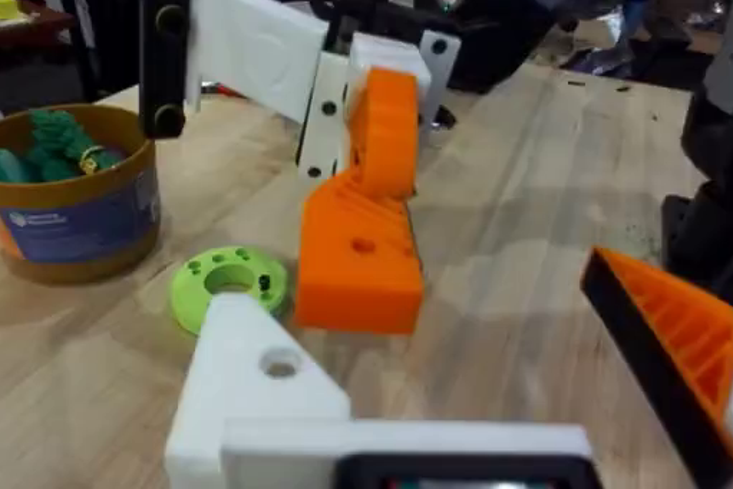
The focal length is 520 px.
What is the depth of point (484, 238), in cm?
48.8
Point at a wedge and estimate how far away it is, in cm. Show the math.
Location: (357, 260)
Edges: (300, 248), (418, 256)
Apparent size = √((418 − 300)² + (256 − 248)²) = 118 px
Physical size ≈ 3.8 cm
Distance from the camera = focal length × physical size ÷ apparent size = 520 × 3.8 ÷ 118 = 16.7 cm
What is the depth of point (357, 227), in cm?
17.6
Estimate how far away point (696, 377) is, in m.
0.15
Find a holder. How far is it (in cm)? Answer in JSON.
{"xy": [191, 294], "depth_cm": 38.2}
